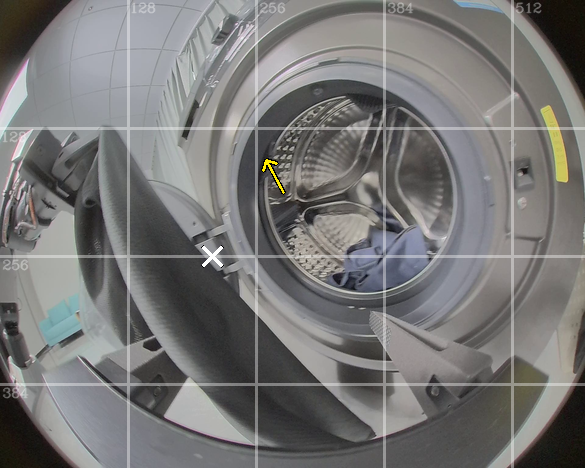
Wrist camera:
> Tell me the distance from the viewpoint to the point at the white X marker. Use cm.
27.1cm
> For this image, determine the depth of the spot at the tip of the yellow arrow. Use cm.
24.7cm
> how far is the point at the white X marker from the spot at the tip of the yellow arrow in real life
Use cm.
19.7cm
